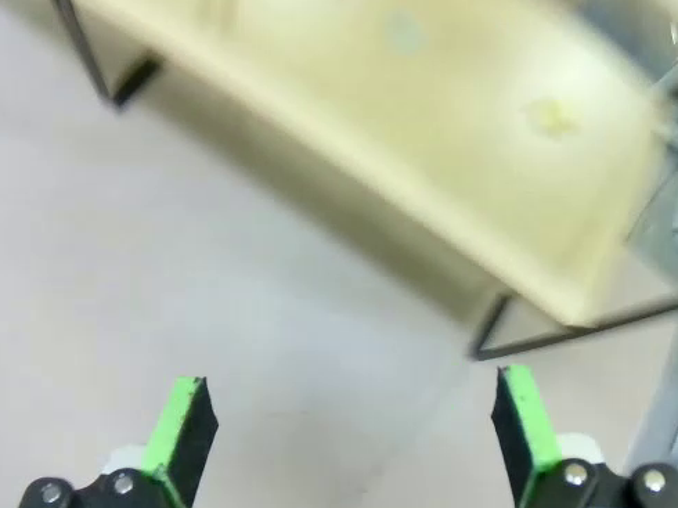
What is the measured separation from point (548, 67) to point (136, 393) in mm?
389

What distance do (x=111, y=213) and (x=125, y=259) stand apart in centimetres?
4.3

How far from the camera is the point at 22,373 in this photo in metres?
0.36

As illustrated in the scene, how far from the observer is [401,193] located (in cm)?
26.0

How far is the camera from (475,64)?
285 millimetres

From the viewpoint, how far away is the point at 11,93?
1.361 ft

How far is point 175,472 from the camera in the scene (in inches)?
3.91

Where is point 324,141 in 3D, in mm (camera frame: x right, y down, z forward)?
(-8, -59, 261)

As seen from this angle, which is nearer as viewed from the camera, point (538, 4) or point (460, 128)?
point (460, 128)

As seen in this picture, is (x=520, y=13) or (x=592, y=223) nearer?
(x=592, y=223)

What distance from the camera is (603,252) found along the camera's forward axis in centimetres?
26.8

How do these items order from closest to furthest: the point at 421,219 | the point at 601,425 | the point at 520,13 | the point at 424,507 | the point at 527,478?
the point at 527,478 → the point at 421,219 → the point at 520,13 → the point at 424,507 → the point at 601,425

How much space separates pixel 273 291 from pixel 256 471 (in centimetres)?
14.6

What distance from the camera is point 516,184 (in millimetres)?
270

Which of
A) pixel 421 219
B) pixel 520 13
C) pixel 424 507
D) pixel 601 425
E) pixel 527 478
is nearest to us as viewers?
pixel 527 478

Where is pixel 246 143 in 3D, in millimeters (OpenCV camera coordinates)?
(-81, -97, 430)

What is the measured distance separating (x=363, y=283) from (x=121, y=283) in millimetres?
202

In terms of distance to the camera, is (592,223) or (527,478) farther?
(592,223)

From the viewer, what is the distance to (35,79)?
1.381ft

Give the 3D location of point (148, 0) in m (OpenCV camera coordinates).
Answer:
(-0.119, -0.157, 0.270)

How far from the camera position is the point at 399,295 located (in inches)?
16.34

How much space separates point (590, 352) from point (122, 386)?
41.3cm
